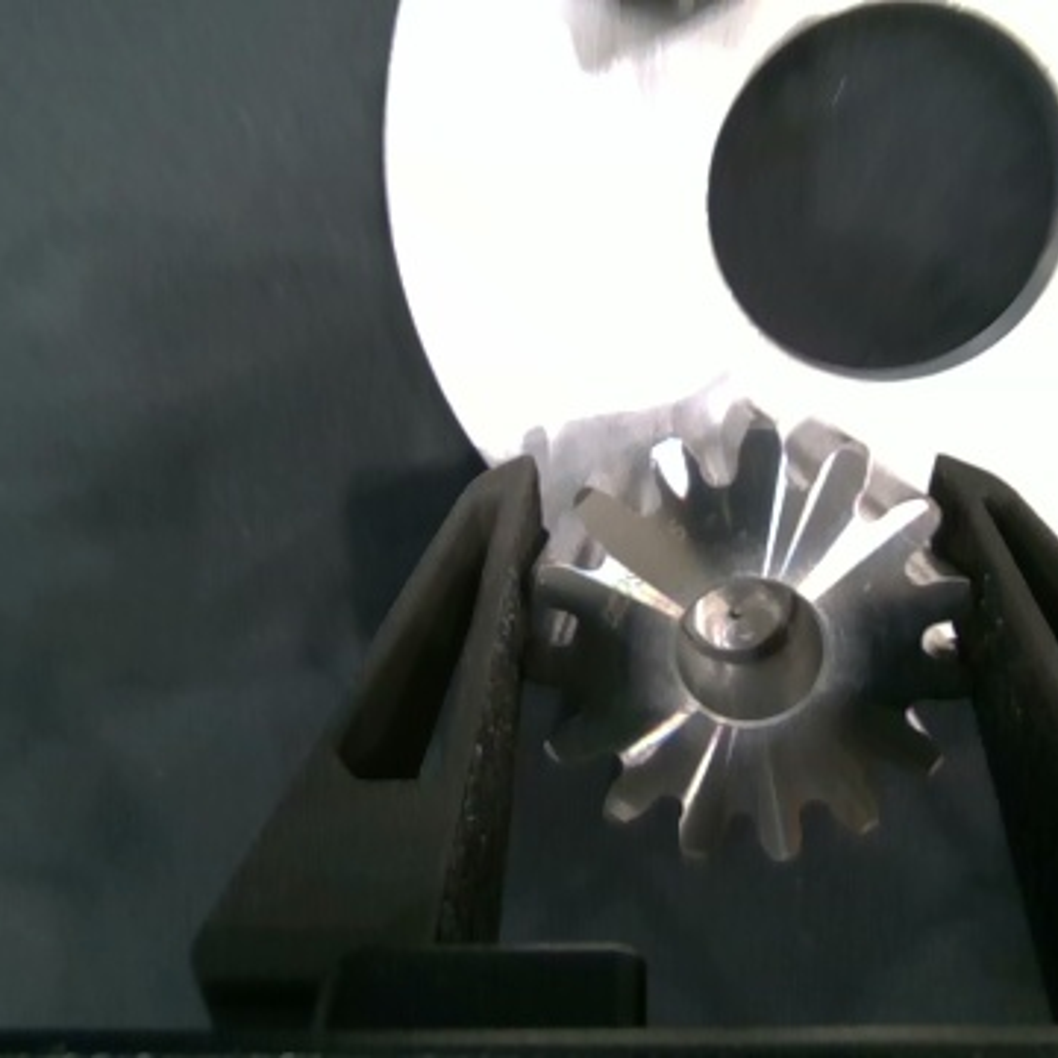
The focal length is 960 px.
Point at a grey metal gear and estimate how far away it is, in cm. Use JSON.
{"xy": [759, 598], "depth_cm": 10.3}
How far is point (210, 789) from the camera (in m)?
0.175
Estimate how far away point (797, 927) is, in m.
0.183
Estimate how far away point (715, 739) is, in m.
0.105
